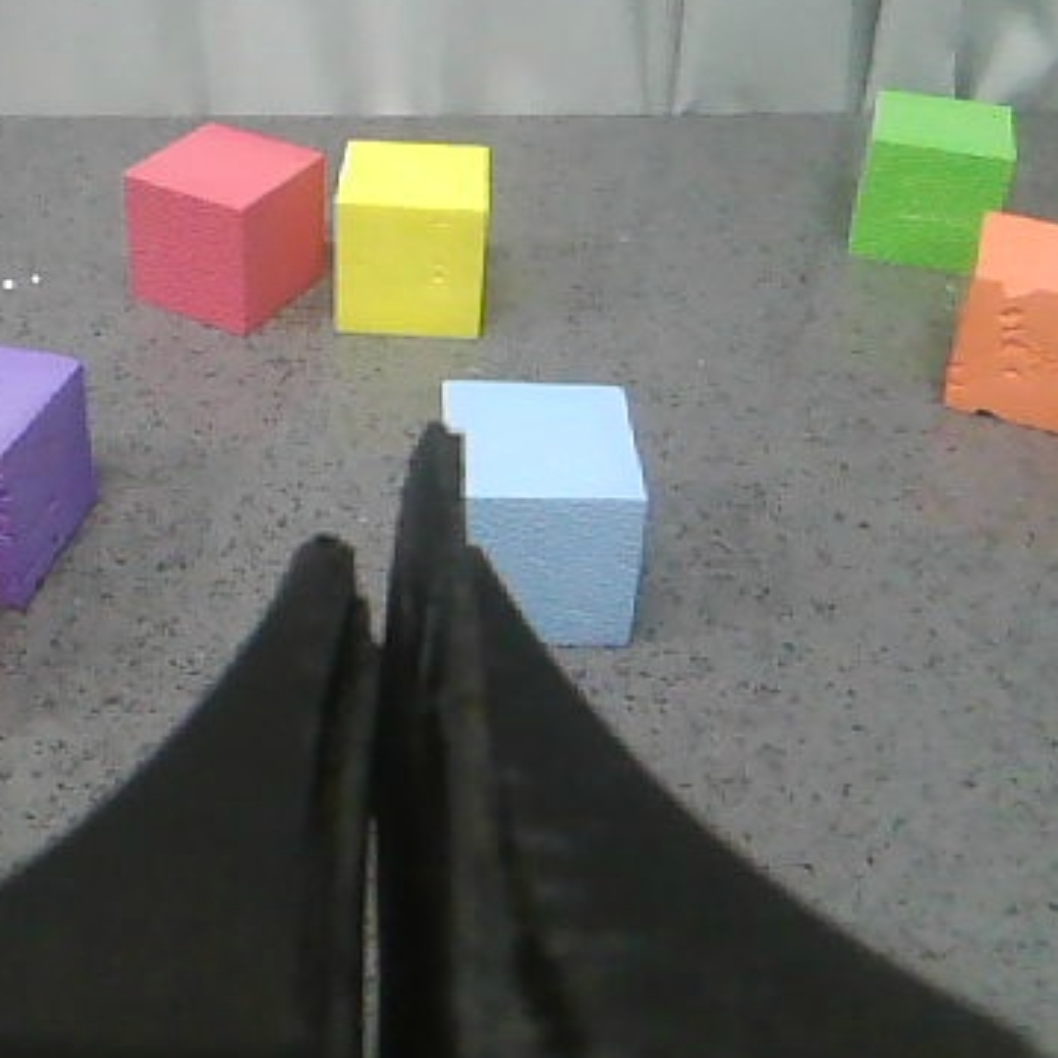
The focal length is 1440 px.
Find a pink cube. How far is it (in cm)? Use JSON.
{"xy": [222, 204], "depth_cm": 56.8}
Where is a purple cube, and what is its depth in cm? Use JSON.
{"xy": [1, 405], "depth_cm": 44.9}
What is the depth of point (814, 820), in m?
0.40
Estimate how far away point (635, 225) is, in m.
0.69
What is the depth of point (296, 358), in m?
0.58
